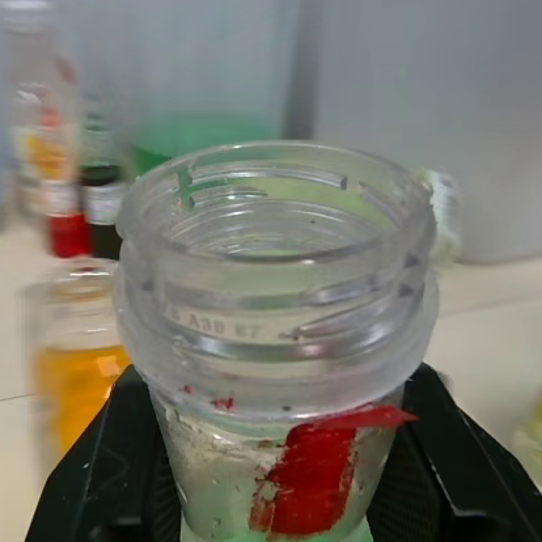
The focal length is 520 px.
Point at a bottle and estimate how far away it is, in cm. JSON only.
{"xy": [46, 105], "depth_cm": 41.6}
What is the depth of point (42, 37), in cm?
40.7
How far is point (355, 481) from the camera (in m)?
0.065
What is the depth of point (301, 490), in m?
0.063
